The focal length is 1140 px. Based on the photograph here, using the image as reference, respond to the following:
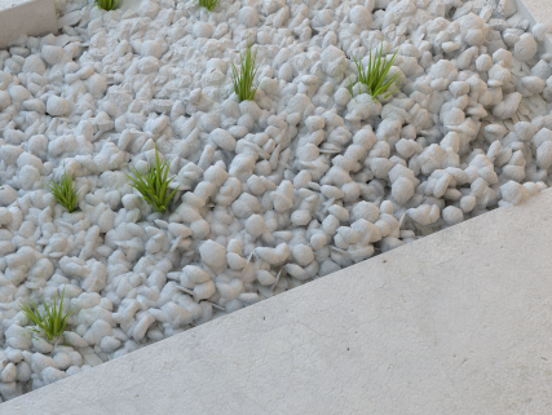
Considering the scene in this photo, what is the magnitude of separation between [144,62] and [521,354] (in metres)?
0.87

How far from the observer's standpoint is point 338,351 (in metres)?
1.89

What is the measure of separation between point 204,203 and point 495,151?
528 millimetres

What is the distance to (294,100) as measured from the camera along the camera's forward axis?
6.98 feet

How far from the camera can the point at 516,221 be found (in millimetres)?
2050

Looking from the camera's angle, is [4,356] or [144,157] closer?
[4,356]

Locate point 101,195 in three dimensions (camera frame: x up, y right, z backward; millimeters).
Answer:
(21, -310, -2041)

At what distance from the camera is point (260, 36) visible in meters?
2.25

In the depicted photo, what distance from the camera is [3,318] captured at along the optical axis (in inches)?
74.9

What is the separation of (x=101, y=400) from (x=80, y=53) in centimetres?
73

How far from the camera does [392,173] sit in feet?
6.80

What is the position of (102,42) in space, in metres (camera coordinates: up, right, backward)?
(0.31, -0.33, -2.21)

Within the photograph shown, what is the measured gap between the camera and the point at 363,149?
6.86ft

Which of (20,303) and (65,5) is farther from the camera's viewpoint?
(65,5)

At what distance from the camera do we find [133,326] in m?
1.91

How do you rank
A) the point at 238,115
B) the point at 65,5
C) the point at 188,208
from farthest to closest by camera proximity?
1. the point at 65,5
2. the point at 238,115
3. the point at 188,208

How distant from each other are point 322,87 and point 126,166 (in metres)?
0.39

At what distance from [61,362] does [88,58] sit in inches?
24.7

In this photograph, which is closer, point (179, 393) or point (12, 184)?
point (179, 393)

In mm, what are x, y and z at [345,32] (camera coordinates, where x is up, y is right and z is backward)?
(325, 130, -2274)

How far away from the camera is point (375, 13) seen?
2321mm

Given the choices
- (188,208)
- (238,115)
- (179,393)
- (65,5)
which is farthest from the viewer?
(65,5)

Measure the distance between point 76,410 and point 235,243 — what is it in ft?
1.30
